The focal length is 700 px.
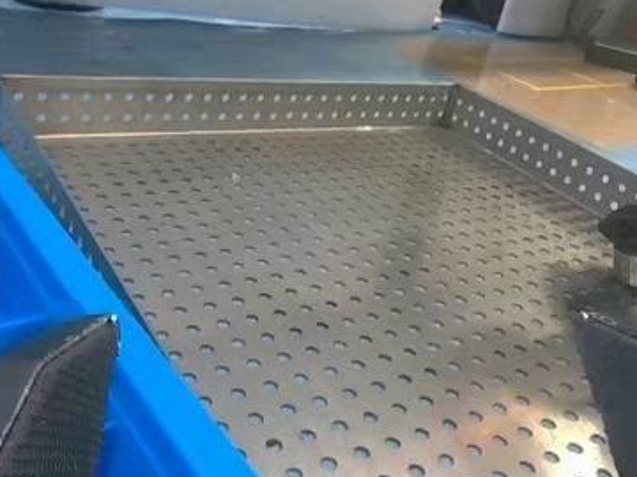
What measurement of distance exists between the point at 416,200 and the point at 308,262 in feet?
0.46

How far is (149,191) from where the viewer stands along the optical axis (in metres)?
0.42

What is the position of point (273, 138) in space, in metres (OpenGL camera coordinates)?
(-0.035, 0.077, -0.541)

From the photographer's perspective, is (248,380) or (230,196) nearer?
(248,380)

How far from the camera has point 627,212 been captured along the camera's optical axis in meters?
0.43

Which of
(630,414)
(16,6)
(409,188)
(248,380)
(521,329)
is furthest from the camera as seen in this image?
(16,6)

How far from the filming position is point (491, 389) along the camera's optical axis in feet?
1.00

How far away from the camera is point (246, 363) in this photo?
0.941 feet

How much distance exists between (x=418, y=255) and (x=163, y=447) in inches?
10.40

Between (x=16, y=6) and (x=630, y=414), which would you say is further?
(x=16, y=6)

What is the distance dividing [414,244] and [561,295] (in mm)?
88

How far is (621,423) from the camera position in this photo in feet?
0.31

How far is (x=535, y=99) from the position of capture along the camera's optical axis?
2.678 feet

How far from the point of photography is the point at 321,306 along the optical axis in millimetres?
339

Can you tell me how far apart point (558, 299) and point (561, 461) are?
14.4 cm

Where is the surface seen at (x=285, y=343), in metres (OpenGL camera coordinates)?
(-0.014, -0.046, -0.304)

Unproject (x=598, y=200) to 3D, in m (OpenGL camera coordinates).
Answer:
(0.208, 0.028, -0.531)

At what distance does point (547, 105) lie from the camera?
0.81m

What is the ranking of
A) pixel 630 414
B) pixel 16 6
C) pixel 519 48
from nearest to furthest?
pixel 630 414, pixel 16 6, pixel 519 48

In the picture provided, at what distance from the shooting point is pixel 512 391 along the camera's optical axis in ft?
1.01

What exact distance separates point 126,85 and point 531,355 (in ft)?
1.04

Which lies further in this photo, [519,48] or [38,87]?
[519,48]

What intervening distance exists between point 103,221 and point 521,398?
0.746 feet
